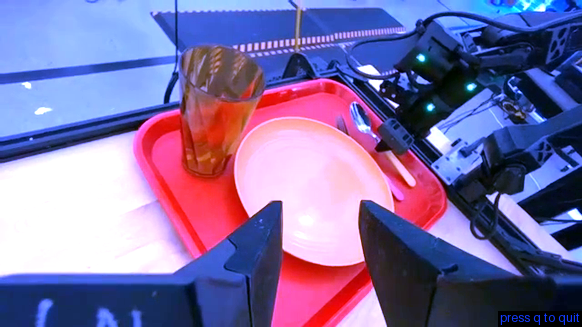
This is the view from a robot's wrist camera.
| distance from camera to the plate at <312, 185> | 454 millimetres |
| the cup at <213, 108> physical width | 80 millimetres |
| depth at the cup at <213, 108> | 294 millimetres |
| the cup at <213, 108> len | 157 millimetres |
